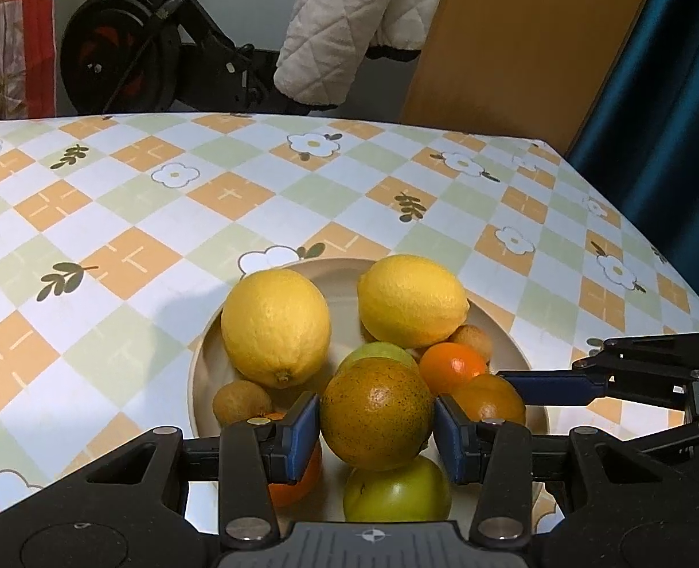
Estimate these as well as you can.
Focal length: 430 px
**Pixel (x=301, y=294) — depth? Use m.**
0.208 m.

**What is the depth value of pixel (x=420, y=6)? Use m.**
0.726 m.

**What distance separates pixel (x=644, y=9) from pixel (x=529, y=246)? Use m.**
0.532 m.

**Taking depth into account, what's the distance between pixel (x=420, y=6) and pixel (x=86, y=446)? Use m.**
0.887 m.

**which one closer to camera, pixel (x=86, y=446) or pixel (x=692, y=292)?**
Pixel (x=86, y=446).

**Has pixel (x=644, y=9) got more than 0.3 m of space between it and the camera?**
Yes.

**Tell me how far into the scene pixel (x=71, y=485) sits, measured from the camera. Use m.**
0.062 m.

